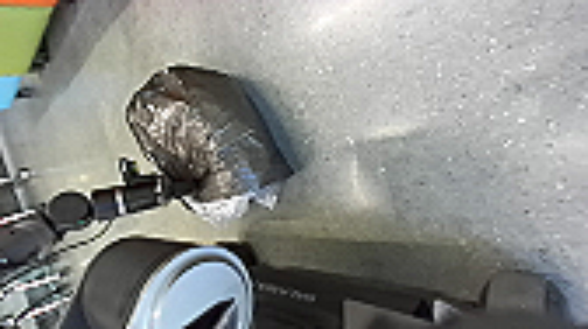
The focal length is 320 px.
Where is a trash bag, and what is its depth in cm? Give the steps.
Location: (194, 120)
Endpoints: (162, 75), (247, 203)
Size in pixels = sqrt((247 - 162)**2 + (203 - 75)**2) = 154 px
True size ~ 28.3 cm
Depth = focal length * true size / size in pixels = 320 * 28.3 / 154 = 58.8 cm
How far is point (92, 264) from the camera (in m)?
0.37
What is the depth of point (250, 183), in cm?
57.4
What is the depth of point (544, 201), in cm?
37.8
